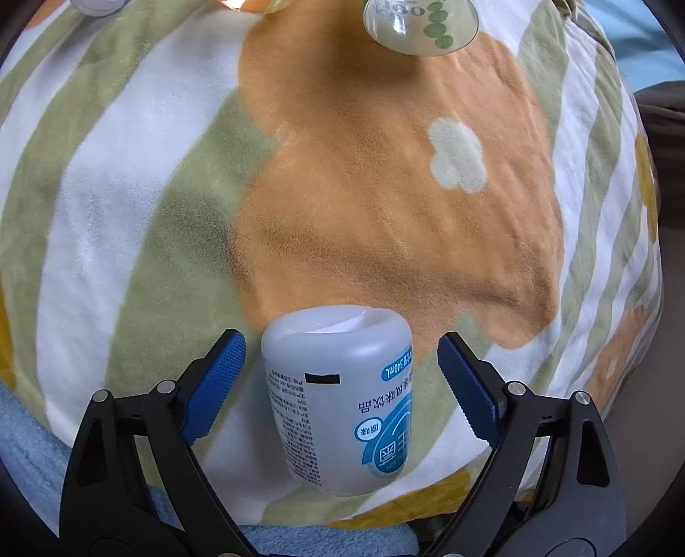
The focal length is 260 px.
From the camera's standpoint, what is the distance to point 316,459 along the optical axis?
0.257 ft

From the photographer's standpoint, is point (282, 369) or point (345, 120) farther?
point (345, 120)

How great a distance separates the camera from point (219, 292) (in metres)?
0.112

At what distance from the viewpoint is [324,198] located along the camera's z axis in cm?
11.9

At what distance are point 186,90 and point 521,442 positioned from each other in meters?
0.189

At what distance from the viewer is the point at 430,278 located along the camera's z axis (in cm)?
13.8

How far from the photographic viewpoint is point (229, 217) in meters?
0.108

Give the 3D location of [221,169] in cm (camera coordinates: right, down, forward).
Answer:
(-5.4, -4.2, 10.5)

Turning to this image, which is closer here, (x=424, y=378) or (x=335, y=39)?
(x=335, y=39)

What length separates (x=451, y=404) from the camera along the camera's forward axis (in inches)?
6.05

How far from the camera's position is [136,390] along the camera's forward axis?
0.101m

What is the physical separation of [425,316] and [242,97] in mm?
150

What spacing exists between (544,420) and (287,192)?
0.433ft

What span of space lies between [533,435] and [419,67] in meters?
0.185

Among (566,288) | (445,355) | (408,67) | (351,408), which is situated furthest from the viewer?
(566,288)

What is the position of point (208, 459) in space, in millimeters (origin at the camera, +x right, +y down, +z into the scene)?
(-85, 125, 116)

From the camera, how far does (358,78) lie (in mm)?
117

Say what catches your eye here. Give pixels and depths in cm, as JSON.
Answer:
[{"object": "cup", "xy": [342, 403], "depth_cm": 7.5}]
